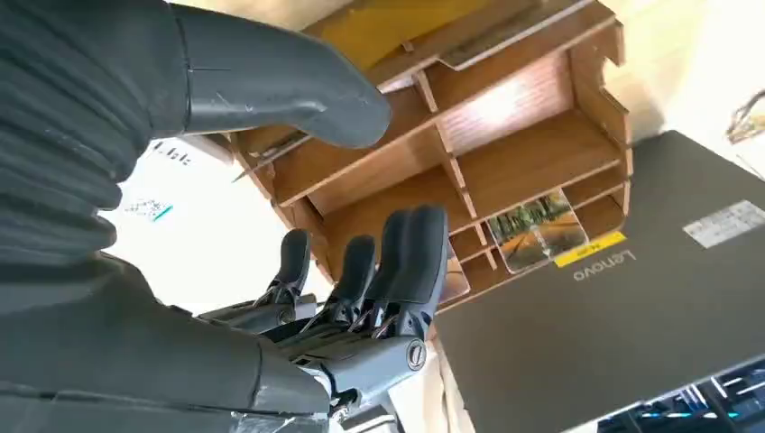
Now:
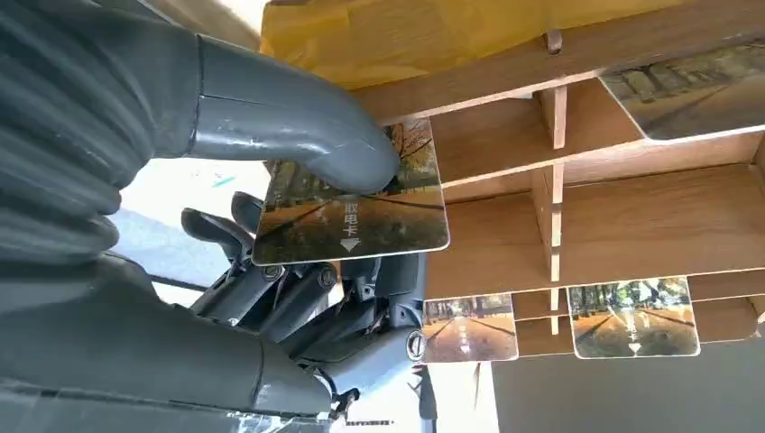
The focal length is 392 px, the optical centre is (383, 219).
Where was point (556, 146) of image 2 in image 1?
[432, 110]
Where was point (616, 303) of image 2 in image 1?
[525, 225]
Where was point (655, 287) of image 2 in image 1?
[546, 205]
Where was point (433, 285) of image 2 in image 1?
hidden
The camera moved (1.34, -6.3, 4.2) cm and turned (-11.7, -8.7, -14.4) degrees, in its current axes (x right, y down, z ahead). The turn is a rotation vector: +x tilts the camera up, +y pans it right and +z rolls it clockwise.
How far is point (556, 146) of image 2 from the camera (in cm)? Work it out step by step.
Same point in image 1: (432, 110)
Lens distortion: small
Corrected for the turn = (432, 110) rotated by (11.7, 8.7, 14.4) degrees = (540, 38)
Parallax in y = 38 - 146 = -108 px
Pixels from centre = 38 - 219 = -181 px
Depth = (focal length * move down - pixels from centre * move ahead) / parallax = (392 * (-6.3) - (-181) * 4.2) / (-108) = (-2469.6 - (-760.2)) / (-108) = -1709.4 / (-108) = 15.8 cm
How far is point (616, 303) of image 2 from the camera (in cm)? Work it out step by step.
Same point in image 1: (525, 225)
Lens distortion: small
Corrected for the turn = (525, 225) rotated by (11.7, 8.7, 14.4) degrees = (602, 189)
Parallax in y = 189 - 303 = -114 px
Pixels from centre = 189 - 219 = -30 px
Depth = (focal length * move down - pixels from centre * move ahead) / parallax = (392 * (-6.3) - (-30) * 4.2) / (-114) = (-2469.6 - (-126)) / (-114) = -2343.6 / (-114) = 20.6 cm
